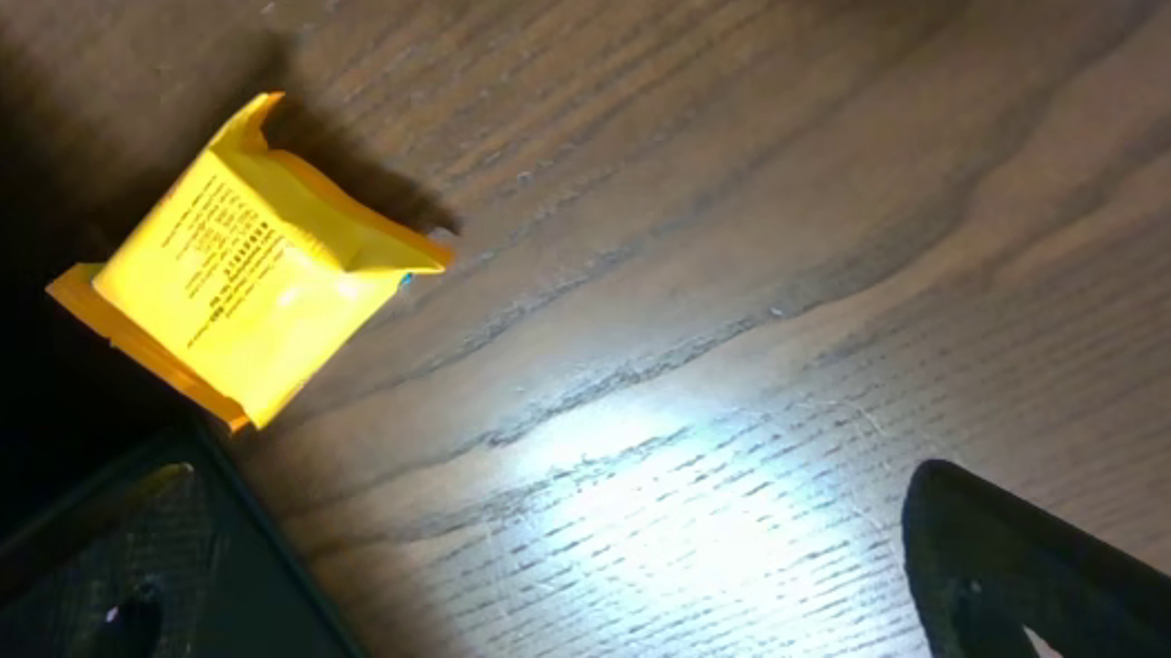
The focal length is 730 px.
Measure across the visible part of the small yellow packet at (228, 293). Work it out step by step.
Actual span: about 6.4 cm
Opposite edges: (147, 369), (339, 192)
Span in pixels = sqrt((339 - 147)^2 + (369 - 192)^2) = 261 px
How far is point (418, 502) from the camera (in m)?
0.20
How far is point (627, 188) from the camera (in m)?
0.17
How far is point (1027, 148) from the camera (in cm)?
15.0
